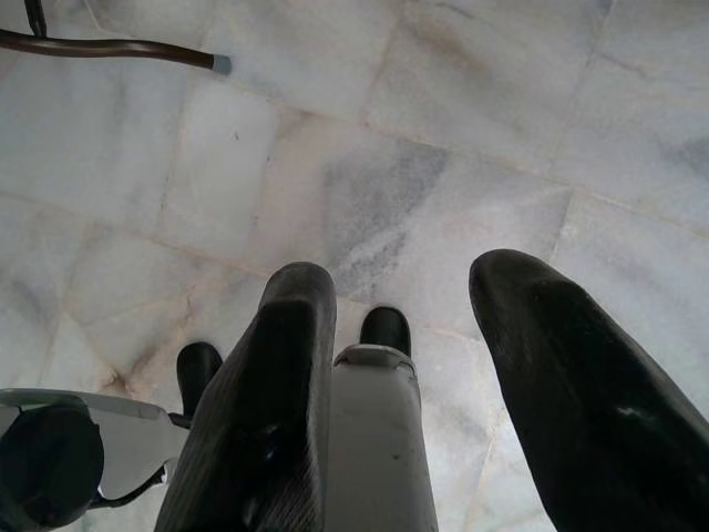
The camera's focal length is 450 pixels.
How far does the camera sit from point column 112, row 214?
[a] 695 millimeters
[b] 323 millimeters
[a] 695 millimeters

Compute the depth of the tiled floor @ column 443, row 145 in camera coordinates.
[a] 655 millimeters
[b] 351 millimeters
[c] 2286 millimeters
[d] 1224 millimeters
[a] 655 millimeters

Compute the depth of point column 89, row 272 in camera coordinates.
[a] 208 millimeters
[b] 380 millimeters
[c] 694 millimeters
[c] 694 millimeters

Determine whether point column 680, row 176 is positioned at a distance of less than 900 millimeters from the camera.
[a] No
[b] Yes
[b] Yes

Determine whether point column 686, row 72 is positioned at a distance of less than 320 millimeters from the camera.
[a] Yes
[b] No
[b] No

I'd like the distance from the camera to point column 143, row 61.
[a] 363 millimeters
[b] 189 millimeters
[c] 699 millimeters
[c] 699 millimeters

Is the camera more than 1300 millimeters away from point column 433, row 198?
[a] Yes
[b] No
[b] No

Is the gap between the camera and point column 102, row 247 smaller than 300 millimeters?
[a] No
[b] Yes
[a] No

